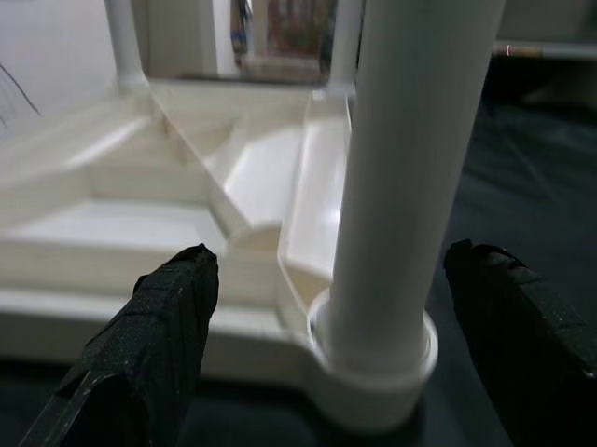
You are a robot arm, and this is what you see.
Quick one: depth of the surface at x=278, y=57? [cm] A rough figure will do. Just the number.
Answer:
101
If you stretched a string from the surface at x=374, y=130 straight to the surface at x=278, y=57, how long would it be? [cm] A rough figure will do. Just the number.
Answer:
99
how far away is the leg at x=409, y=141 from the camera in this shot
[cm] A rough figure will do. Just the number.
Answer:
10
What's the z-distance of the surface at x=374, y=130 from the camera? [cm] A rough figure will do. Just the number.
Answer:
11
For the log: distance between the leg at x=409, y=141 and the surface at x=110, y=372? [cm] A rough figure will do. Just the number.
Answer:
9
